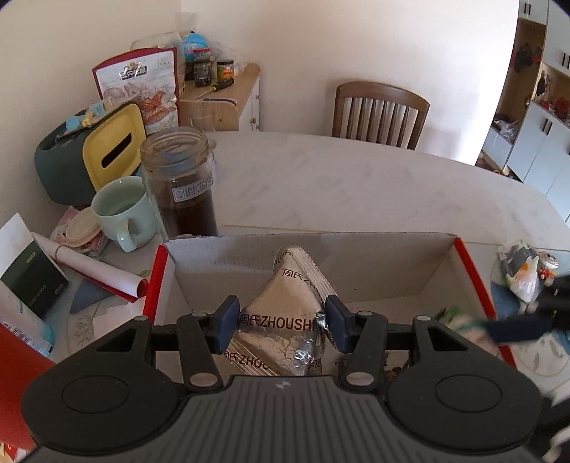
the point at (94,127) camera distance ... 298 millimeters.
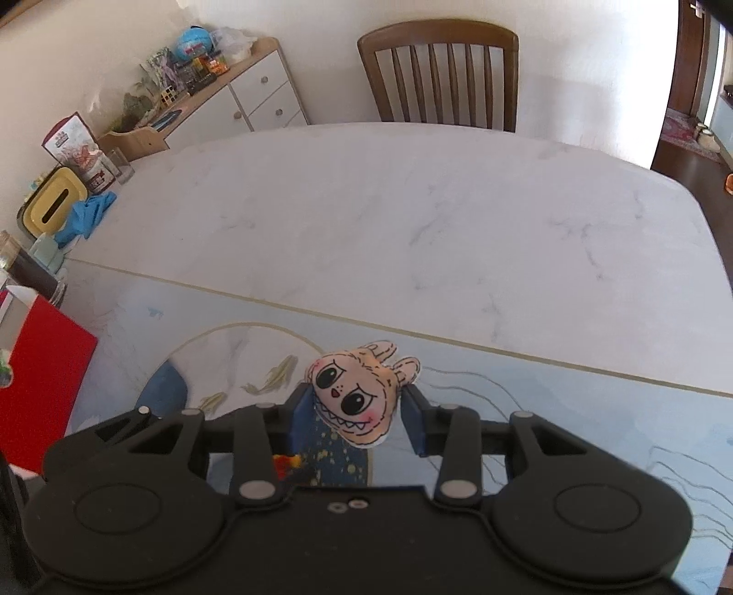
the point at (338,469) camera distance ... 211 millimeters.
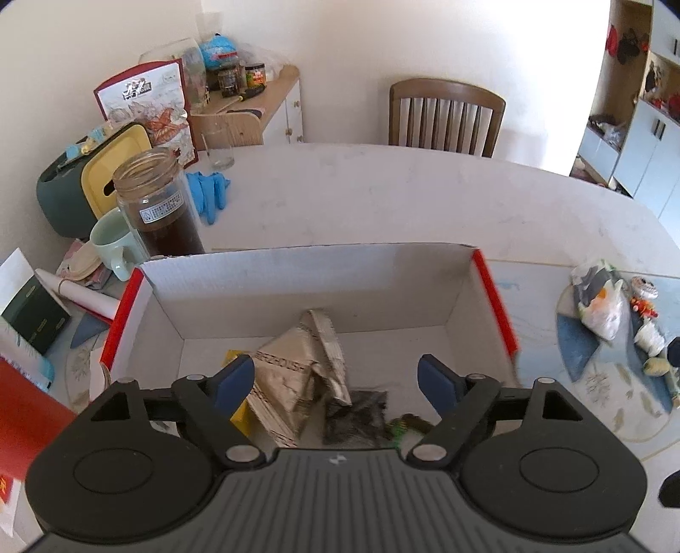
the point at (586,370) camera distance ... 266 millimeters.
